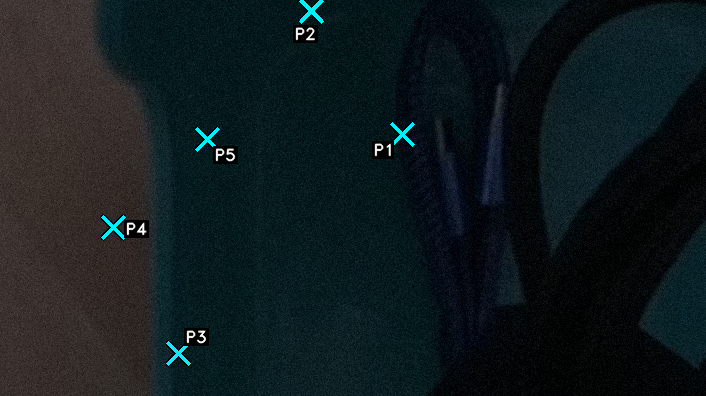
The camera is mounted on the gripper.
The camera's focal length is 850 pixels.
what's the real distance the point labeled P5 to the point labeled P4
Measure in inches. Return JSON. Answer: {"value_in": 1.7}
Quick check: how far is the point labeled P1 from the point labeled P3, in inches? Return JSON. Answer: {"value_in": 2.6}
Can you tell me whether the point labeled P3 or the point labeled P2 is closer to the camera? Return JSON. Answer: {"value": "point labeled P3"}
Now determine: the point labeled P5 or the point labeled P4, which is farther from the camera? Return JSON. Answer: {"value": "point labeled P4"}
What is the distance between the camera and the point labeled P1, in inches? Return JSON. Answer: {"value_in": 6.8}
